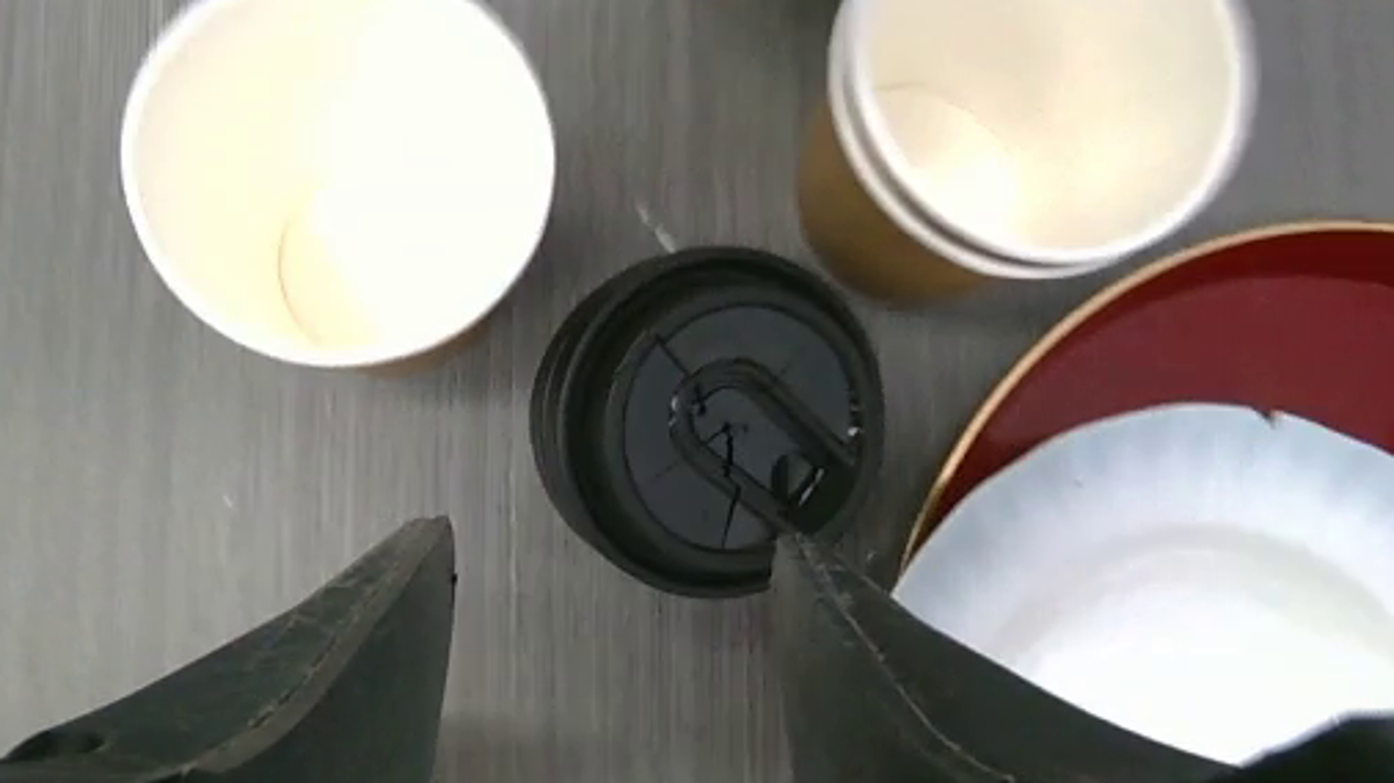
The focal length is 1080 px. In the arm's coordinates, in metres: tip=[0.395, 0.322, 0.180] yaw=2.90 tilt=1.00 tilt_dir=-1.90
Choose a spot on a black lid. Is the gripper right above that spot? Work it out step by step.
Black lid: at (706, 403)
Where the gripper would land: (538, 562)
Gap right in the picture ≈ 0.036 m
Gap up in the picture ≈ 0.039 m
Picture right, in the arm's axes = (cos(yaw), sin(yaw)) = (cos(2.90), sin(2.90)) = (-0.971, 0.239)
Picture up, in the arm's axes = (-sin(yaw), cos(yaw)) = (-0.239, -0.971)
Move = gap right * picture right + gap up * picture up = 0.036 * (-0.971, 0.239) + 0.039 * (-0.239, -0.971) = (-0.044, -0.029) m
New position = tip + move = (0.395, 0.322) + (-0.044, -0.029) = (0.351, 0.293) m
Length of the move = sqrt((-0.044)^2 + (-0.029)^2) = 0.053 m
Lined up (within 0.02 m)? 0.053 >= 0.02, so no
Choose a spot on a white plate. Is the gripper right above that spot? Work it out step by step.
White plate: at (1224, 577)
Where the gripper would land: (538, 562)
Gap right in the picture ≈ 0.192 m
Gap up in the picture ≈ -0.002 m
Picture right, in the arm's axes = (cos(yaw), sin(yaw)) = (cos(2.90), sin(2.90)) = (-0.971, 0.239)
Picture up, in the arm's axes = (-sin(yaw), cos(yaw)) = (-0.239, -0.971)
Move = gap right * picture right + gap up * picture up = 0.192 * (-0.971, 0.239) + (-0.002) * (-0.239, -0.971) = (-0.186, 0.048) m
New position = tip + move = (0.395, 0.322) + (-0.186, 0.048) = (0.209, 0.370) m
Length of the move = sqrt((-0.186)^2 + 0.048^2) = 0.192 m
Lined up (within 0.02 m)? 0.192 >= 0.02, so no
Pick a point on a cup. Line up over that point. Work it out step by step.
Cup: at (337, 141)
Where the gripper would land: (538, 562)
Gap right in the picture ≈ -0.058 m
Gap up in the picture ≈ 0.110 m
Picture right, in the arm's axes = (cos(yaw), sin(yaw)) = (cos(2.90), sin(2.90)) = (-0.971, 0.239)
Picture up, in the arm's axes = (-sin(yaw), cos(yaw)) = (-0.239, -0.971)
Move = gap right * picture right + gap up * picture up = -0.058 * (-0.971, 0.239) + 0.110 * (-0.239, -0.971) = (0.030, -0.121) m
New position = tip + move = (0.395, 0.322) + (0.030, -0.121) = (0.425, 0.201) m
Length of the move = sqrt(0.030^2 + (-0.121)^2) = 0.125 m
Already lined up (within 0.02 m)? 0.125 >= 0.02, so no
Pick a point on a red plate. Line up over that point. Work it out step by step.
Red plate: at (1359, 329)
Where the gripper would land: (538, 562)
Gap right in the picture ≈ 0.258 m
Gap up in the picture ≈ 0.076 m
Picture right, in the arm's axes = (cos(yaw), sin(yaw)) = (cos(2.90), sin(2.90)) = (-0.971, 0.239)
Picture up, in the arm's axes = (-sin(yaw), cos(yaw)) = (-0.239, -0.971)
Move = gap right * picture right + gap up * picture up = 0.258 * (-0.971, 0.239) + 0.076 * (-0.239, -0.971) = (-0.269, -0.012) m
New position = tip + move = (0.395, 0.322) + (-0.269, -0.012) = (0.126, 0.310) m
Length of the move = sqrt((-0.269)^2 + (-0.012)^2) = 0.269 m
Already lined up (within 0.02 m)? 0.269 >= 0.02, so no
